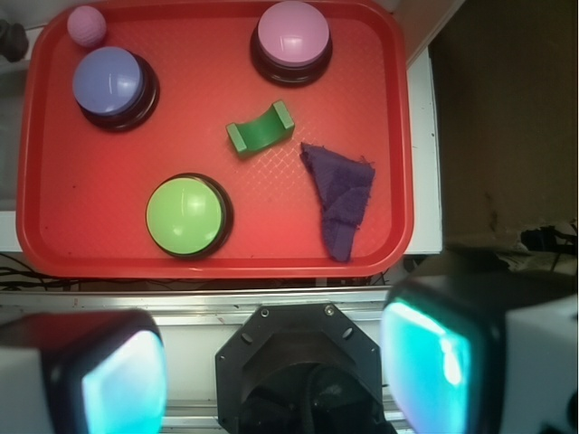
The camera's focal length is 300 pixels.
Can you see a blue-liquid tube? nope
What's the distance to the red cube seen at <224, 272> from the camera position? I can't answer that: there isn't a red cube in the photo.
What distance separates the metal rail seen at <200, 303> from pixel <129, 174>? Straight line: 15.0cm.
